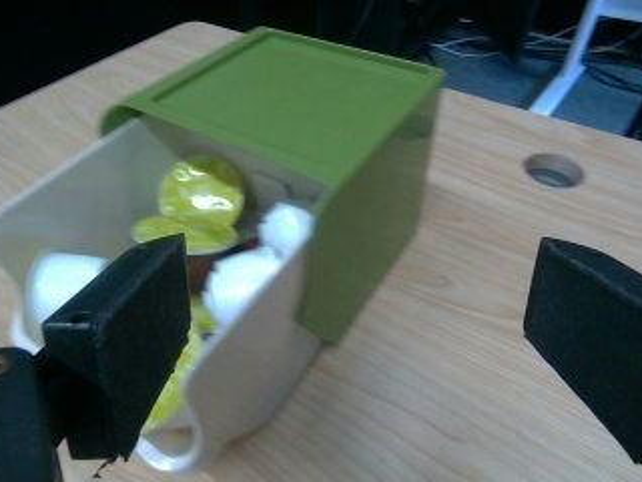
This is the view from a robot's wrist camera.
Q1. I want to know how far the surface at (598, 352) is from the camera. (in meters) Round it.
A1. 0.07 meters from the camera.

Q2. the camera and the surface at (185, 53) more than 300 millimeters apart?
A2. yes

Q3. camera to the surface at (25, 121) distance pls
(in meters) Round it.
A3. 0.47 meters or so.

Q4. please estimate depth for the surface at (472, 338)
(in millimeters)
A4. Somewhere near 273 millimeters.

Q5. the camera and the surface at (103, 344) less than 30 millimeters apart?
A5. no

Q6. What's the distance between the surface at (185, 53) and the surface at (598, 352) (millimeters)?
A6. About 611 millimeters.

